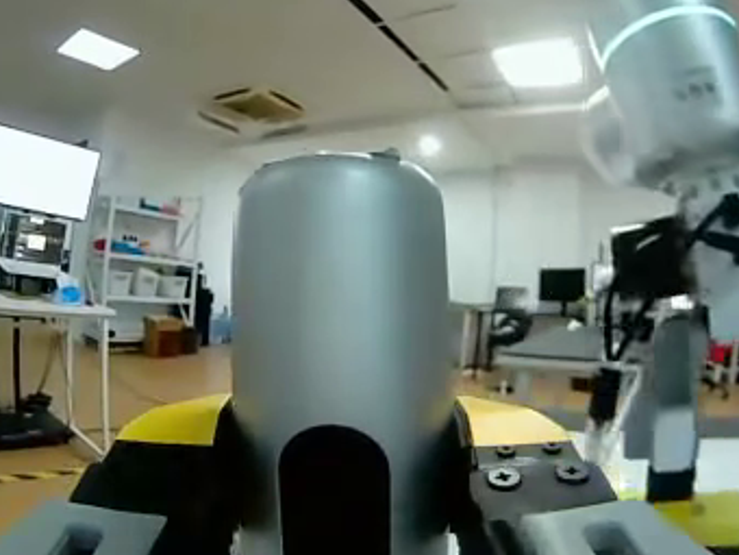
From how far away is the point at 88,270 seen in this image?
4.118 meters

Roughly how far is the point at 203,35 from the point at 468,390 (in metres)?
3.795

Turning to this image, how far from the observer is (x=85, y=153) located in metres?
1.887

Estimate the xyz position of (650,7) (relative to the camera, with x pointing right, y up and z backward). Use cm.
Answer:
(15.7, 13.8, -18.4)

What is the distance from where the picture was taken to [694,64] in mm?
173

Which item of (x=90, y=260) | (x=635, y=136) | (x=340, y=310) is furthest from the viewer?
(x=90, y=260)

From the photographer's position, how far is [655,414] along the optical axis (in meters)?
0.186

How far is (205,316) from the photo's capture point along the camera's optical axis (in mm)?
5057

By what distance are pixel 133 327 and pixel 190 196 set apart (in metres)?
1.632

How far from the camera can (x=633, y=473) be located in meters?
0.469

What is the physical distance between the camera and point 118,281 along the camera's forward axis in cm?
410.0

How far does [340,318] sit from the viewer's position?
8.5 centimetres

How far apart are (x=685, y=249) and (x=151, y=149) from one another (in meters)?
5.203

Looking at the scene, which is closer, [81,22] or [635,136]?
[635,136]

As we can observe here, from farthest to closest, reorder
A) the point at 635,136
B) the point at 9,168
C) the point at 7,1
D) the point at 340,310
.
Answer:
the point at 7,1, the point at 9,168, the point at 635,136, the point at 340,310

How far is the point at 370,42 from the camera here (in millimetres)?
2930

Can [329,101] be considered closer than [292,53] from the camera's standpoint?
No

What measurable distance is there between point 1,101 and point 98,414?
4077mm

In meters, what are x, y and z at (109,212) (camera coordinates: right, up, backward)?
(-2.521, 0.558, -3.936)

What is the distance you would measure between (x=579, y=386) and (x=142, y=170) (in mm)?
4917

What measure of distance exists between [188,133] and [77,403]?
3.485 metres

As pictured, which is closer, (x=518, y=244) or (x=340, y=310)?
(x=340, y=310)

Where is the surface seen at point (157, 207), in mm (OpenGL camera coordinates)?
(-2252, 685, -4488)
